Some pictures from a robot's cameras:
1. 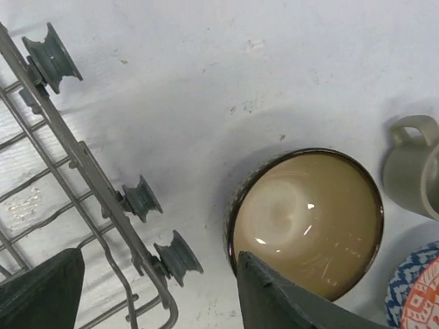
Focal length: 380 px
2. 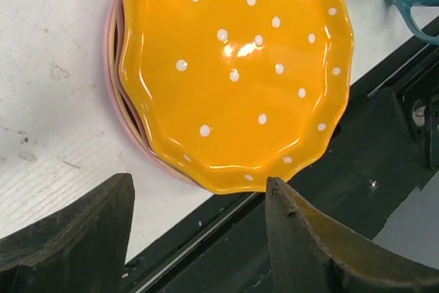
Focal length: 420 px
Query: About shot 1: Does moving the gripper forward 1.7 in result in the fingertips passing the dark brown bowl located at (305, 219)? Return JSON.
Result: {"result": false}
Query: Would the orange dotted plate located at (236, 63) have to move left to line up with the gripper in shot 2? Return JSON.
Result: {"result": true}
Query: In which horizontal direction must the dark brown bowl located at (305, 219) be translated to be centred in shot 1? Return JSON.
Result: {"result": "left"}
